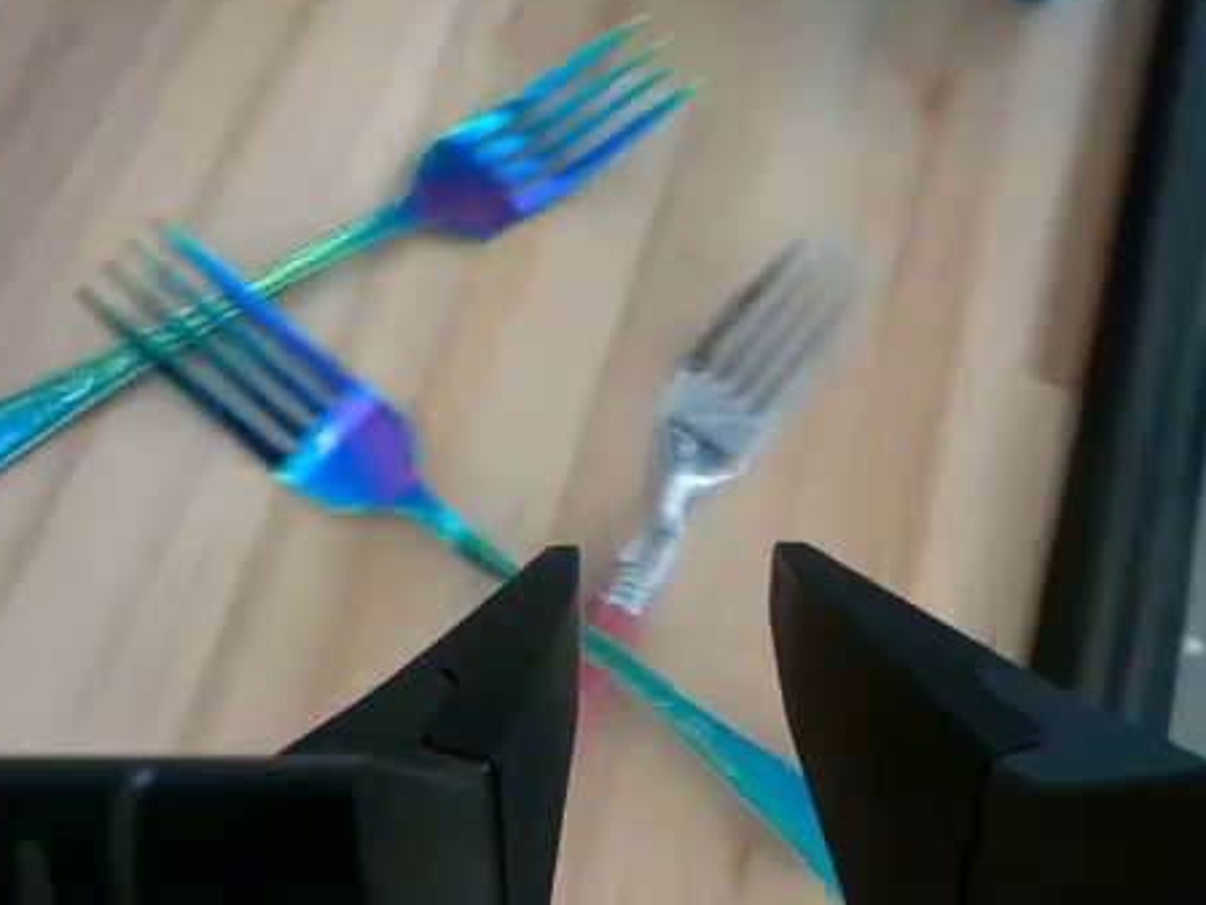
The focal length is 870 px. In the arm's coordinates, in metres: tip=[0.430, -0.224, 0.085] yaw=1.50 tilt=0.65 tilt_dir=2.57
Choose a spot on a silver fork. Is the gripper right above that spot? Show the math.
Silver fork: pixel (705, 436)
Spot straight below the gripper: (521, 585)
Offset right in the picture ≈ 0.043 m
Offset up in the picture ≈ 0.035 m
Picture right, in the arm's axes = (cos(yaw), sin(yaw)) = (cos(1.50), sin(1.50)) = (0.071, 0.997)
Picture up, in the arm's axes = (-sin(yaw), cos(yaw)) = (-0.997, 0.071)
Move = offset right × picture right + offset up × picture up = 0.043 × (0.071, 0.997) + 0.035 × (-0.997, 0.071) = (-0.032, 0.045) m
Target = tip + move = (0.430, -0.224) + (-0.032, 0.045) = (0.398, -0.179) m
Length of the move = √((-0.032)² + 0.045²) = 0.055 m
Lined up (within 0.02 m)? 0.055 ≥ 0.02, so no
